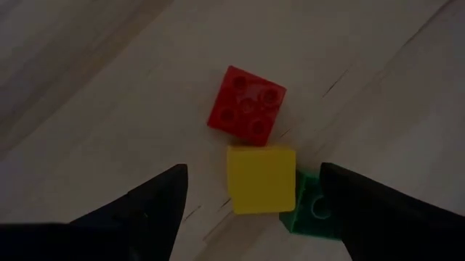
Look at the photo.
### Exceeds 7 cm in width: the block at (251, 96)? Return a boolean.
False

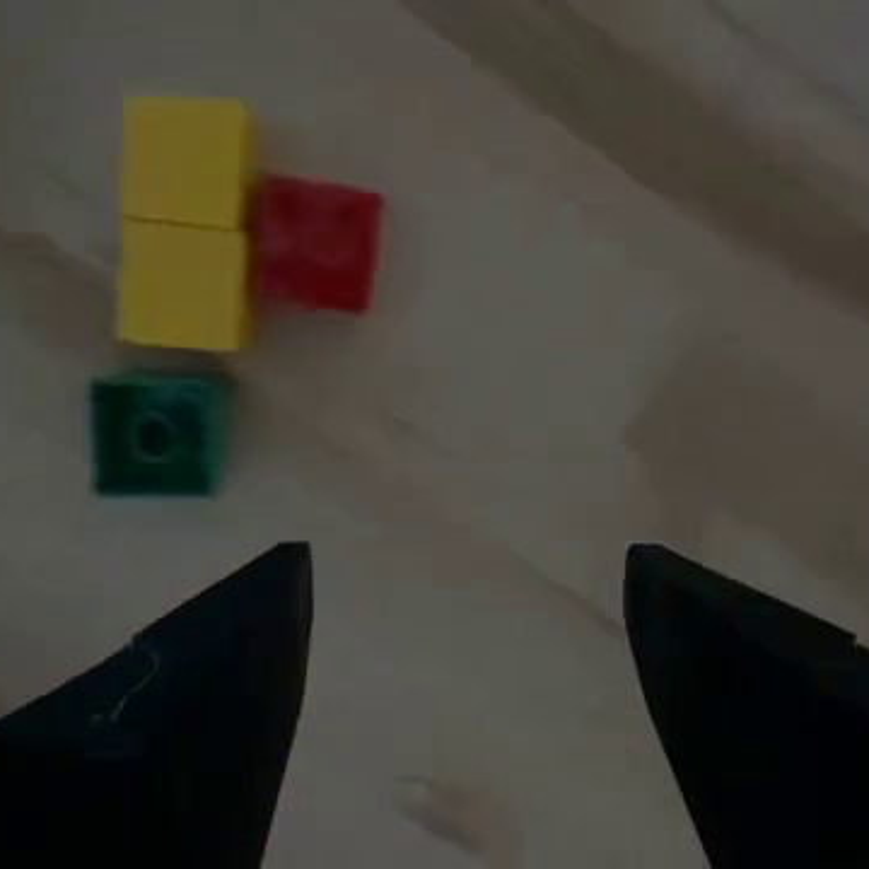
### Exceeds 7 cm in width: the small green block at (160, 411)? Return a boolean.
False

